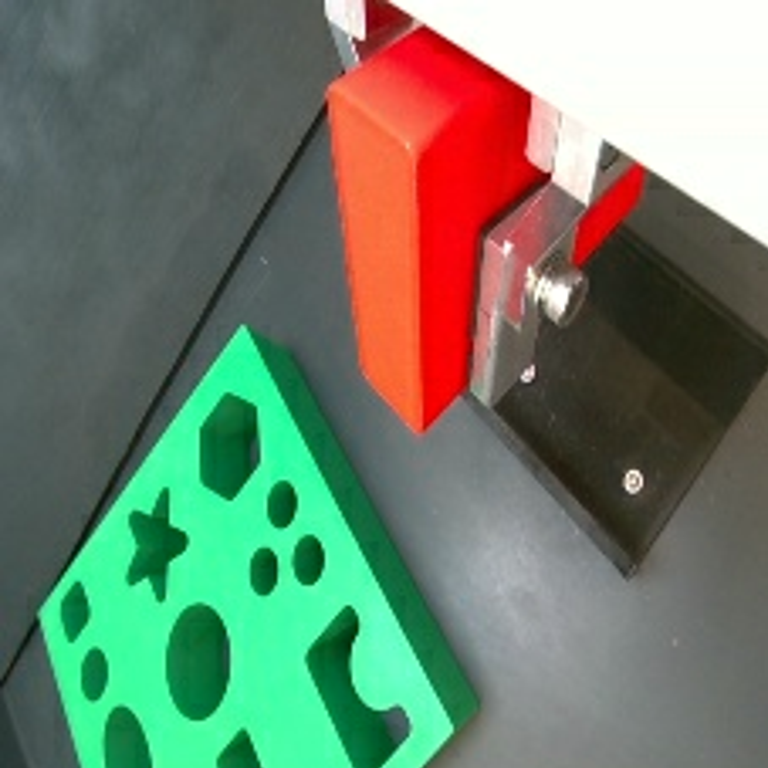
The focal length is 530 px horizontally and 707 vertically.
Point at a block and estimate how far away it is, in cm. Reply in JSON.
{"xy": [248, 664], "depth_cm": 31.2}
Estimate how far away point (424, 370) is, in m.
0.128
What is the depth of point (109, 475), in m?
0.435
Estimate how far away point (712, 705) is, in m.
0.265
